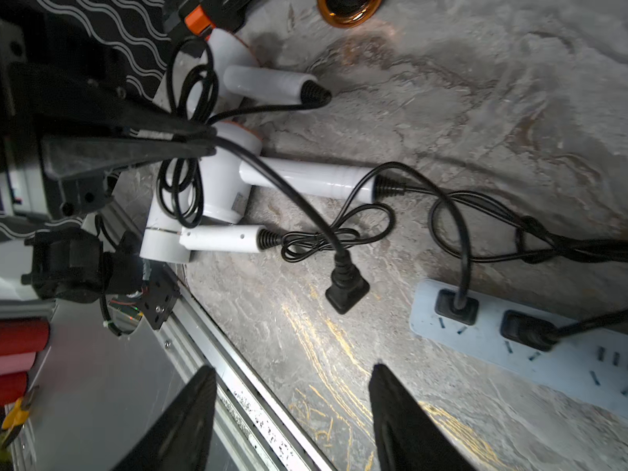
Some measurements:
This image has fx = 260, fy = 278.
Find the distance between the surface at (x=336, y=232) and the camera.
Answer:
0.288m
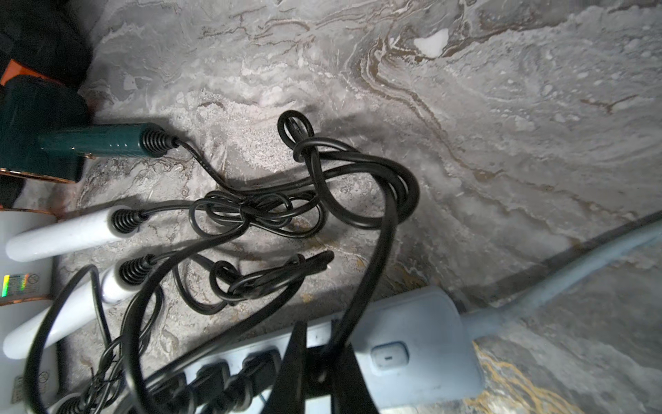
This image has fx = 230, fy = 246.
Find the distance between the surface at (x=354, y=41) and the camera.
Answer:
0.183m
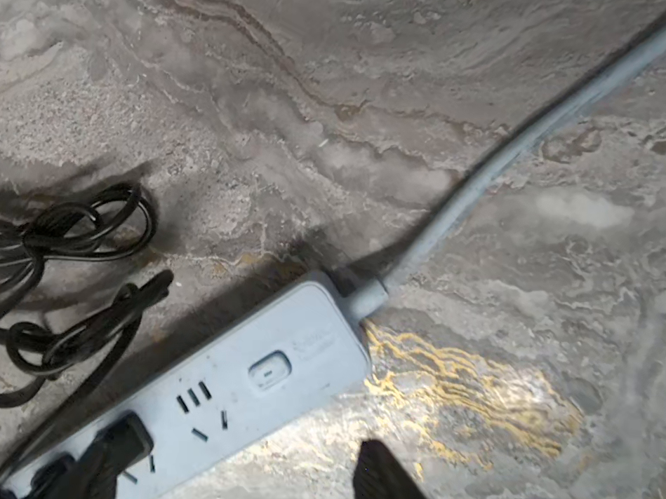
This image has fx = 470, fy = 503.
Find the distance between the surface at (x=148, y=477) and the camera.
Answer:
0.213m
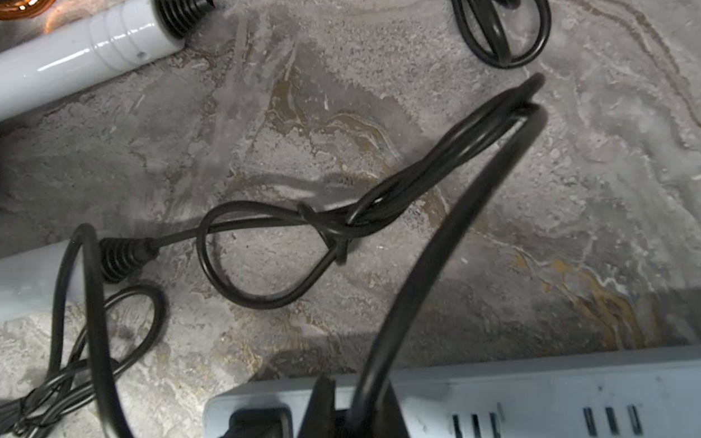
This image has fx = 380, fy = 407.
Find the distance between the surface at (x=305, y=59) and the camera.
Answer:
0.207m
